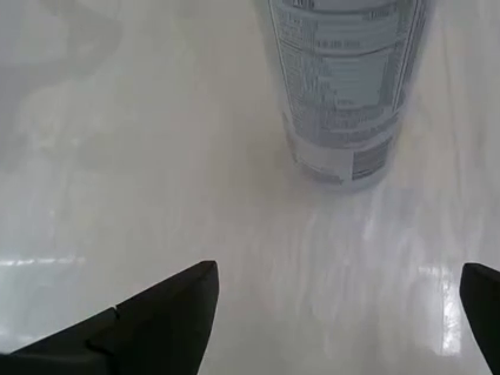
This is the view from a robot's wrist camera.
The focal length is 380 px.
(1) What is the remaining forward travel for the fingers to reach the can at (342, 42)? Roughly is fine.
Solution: 1 in
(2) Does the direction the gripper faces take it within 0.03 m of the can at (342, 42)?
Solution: No
